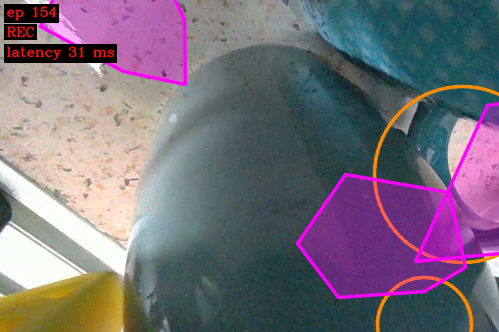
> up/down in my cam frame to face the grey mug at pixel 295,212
up
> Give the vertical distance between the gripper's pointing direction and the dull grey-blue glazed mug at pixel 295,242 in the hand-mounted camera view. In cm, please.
up: 3.1
